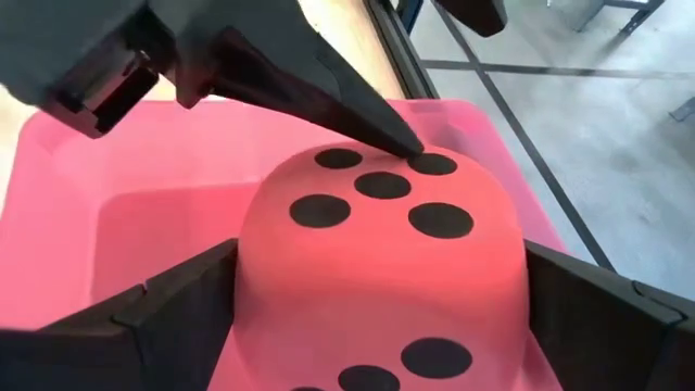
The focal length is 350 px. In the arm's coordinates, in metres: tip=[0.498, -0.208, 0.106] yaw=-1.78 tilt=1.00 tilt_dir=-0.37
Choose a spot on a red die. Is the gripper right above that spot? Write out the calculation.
Red die: pixel (380, 250)
Spot straight below the gripper: (379, 254)
Error right in the picture ≈ -0.008 m
Error up in the picture ≈ -0.011 m
Picture right, in the arm's axes = (cos(yaw), sin(yaw)) = (cos(-1.78), sin(-1.78)) = (-0.208, -0.978)
Picture up, in the arm's axes = (-sin(yaw), cos(yaw)) = (0.978, -0.208)
Move = error right × picture right + error up × picture up = -0.008 × (-0.208, -0.978) + (-0.011) × (0.978, -0.208) = (-0.009, 0.010) m
New position = tip + move = (0.498, -0.208) + (-0.009, 0.010) = (0.489, -0.198) m
Distance to move = √((-0.009)² + 0.010²) = 0.013 m
Lined up (within 0.02 m)? 0.013 < 0.02, so yes
